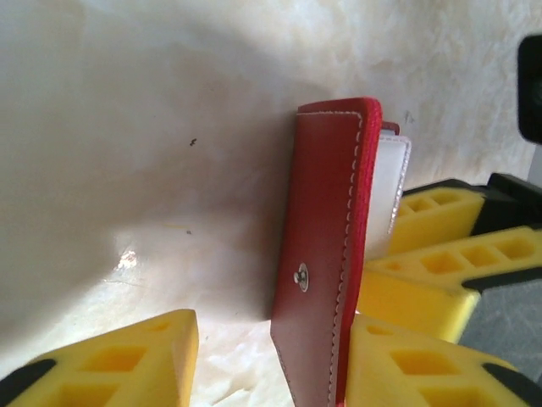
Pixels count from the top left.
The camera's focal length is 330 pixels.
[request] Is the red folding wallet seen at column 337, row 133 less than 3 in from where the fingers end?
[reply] Yep
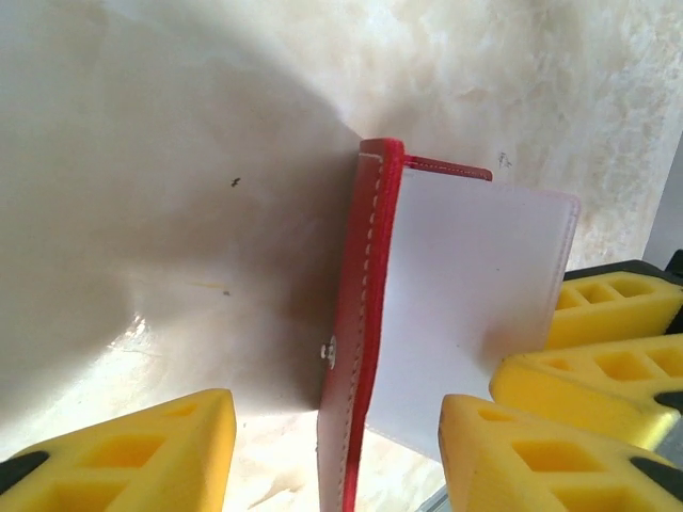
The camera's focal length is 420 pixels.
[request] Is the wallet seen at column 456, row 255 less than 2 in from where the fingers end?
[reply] Nope
